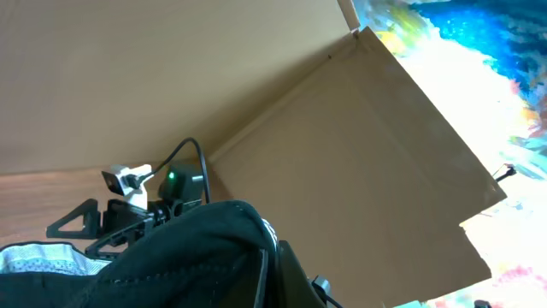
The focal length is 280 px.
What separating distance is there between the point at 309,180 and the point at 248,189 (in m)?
0.246

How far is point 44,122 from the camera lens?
1.701ft

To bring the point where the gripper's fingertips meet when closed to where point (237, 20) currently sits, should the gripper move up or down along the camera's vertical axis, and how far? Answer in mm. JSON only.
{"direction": "up", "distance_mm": 301}

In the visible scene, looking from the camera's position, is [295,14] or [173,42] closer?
[173,42]

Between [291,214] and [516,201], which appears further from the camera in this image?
[516,201]

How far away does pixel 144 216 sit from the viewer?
403mm

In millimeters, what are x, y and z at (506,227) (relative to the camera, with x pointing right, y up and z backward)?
(1459, -457, -1724)

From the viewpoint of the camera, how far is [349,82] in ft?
2.869

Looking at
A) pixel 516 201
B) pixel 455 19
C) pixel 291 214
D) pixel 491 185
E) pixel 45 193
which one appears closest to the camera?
pixel 45 193

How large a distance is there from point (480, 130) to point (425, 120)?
4.431ft

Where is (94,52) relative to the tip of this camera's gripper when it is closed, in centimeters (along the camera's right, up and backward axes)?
(-29.2, 19.9, -35.2)

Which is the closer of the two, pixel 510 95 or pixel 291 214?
pixel 291 214

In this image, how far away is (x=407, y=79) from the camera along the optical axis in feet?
2.696

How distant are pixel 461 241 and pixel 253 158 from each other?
27.47 inches

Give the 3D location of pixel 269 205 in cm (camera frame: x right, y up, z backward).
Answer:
(-1.6, -18.7, -101.1)

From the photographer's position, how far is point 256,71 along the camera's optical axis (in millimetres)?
754

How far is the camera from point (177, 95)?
663 mm

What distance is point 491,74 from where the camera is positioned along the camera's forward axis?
1790 millimetres

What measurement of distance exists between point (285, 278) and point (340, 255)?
3.038ft

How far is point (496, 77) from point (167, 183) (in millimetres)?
2149

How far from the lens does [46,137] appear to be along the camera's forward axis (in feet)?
1.817

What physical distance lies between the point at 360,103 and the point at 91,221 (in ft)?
2.474

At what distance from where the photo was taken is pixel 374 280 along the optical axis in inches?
34.53

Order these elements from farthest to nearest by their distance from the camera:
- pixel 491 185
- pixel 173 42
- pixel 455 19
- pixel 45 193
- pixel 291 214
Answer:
pixel 455 19
pixel 291 214
pixel 491 185
pixel 45 193
pixel 173 42

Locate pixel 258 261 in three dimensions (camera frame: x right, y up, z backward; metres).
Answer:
(-0.004, -0.029, -0.075)

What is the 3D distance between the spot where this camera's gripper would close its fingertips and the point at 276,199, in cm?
91.1

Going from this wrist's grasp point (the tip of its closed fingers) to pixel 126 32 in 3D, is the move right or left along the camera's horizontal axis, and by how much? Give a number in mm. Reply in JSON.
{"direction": "left", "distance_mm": 239}
